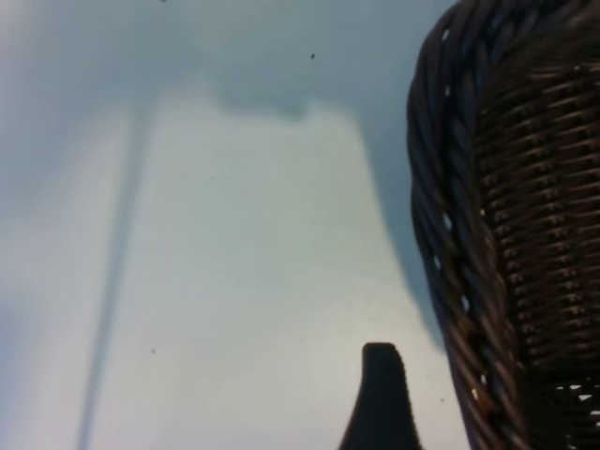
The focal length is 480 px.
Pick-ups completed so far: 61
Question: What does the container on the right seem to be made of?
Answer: It looks like woven wicker or rattan, or a plastic imitation of it.

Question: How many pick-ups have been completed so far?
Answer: So far, 61 pick-ups have been completed.

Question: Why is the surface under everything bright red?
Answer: It isn't red; it's pale, whitish-blue.

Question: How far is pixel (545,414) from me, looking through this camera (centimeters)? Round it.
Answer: 21 cm or so.

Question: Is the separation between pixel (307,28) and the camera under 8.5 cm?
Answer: no

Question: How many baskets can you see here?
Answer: Just one.

